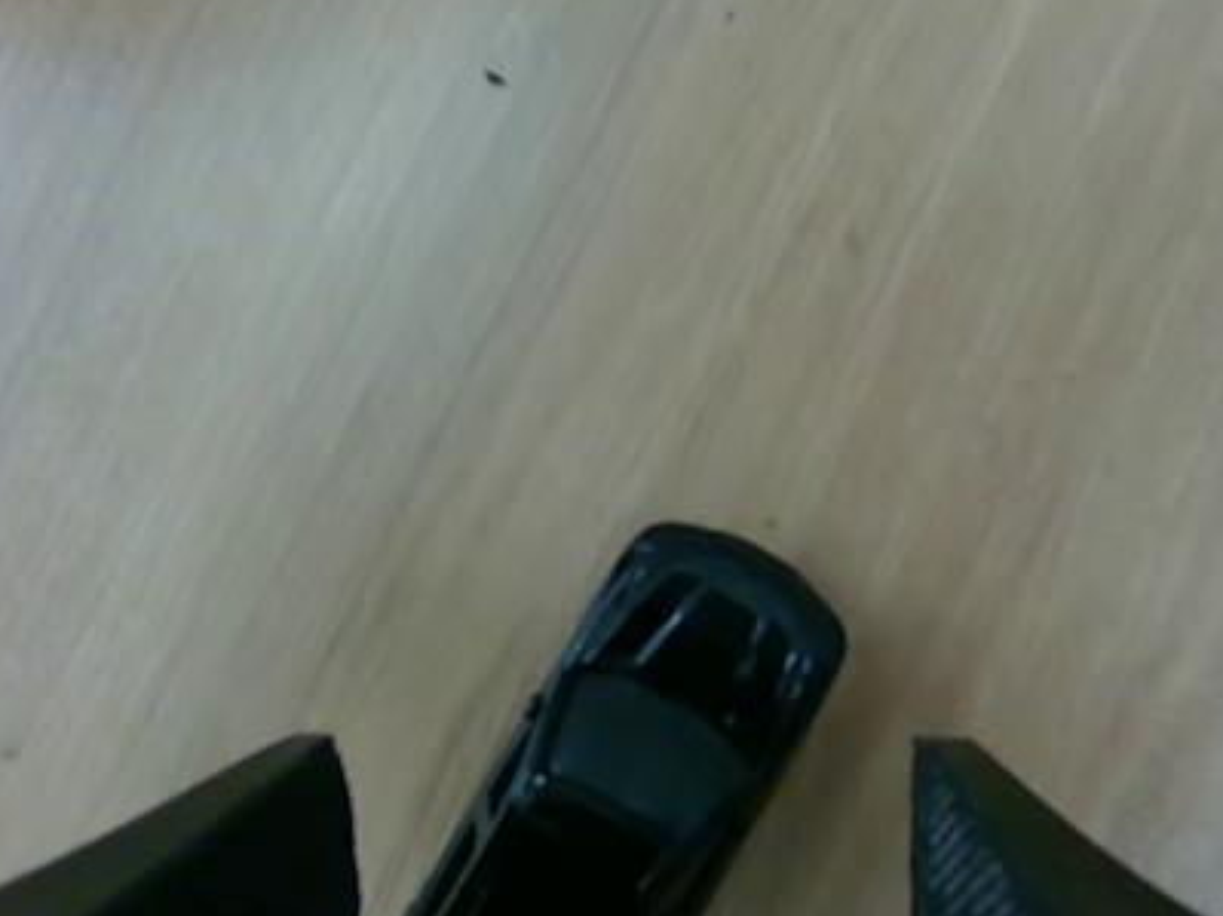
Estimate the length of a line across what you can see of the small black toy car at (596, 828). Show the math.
Real size ~ 2.7 cm
Edge pixels: (495, 771), (708, 892)
Size in pixels = sqrt((708 - 495)**2 + (892 - 771)**2) = 245 px
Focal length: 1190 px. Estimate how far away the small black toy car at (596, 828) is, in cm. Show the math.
Distance from the camera = focal length * real size / size in pixels = 1190 * 2.7 / 245 = 13.1 cm
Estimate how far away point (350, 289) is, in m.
0.15
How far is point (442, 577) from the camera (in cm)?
14.6
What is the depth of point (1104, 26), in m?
0.14
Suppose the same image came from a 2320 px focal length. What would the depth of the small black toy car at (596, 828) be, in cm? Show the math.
Distance from the camera = focal length * real size / size in pixels = 2320 * 2.7 / 245 = 25.6 cm
